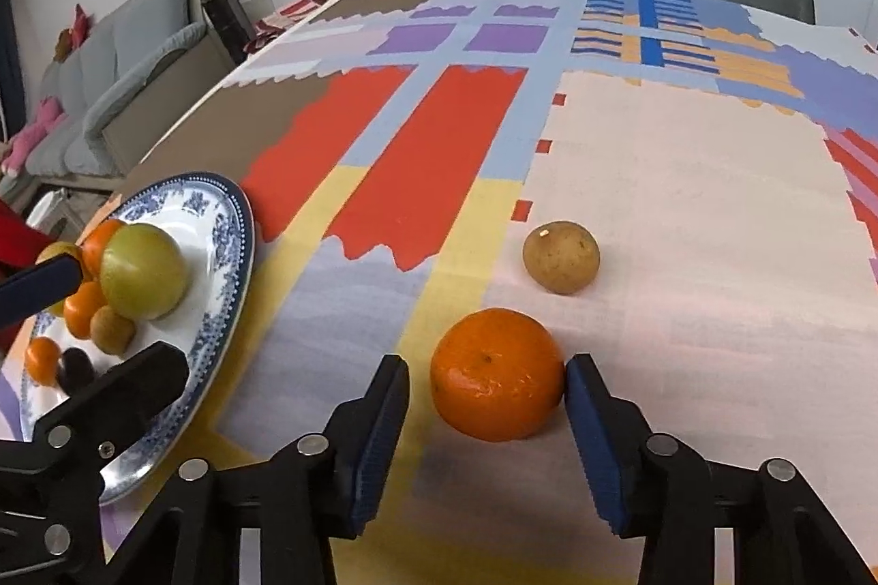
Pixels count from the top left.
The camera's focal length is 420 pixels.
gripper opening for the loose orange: 38 mm
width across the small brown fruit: 27 mm
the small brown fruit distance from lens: 142 mm
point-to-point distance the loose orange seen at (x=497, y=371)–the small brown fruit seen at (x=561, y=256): 51 mm
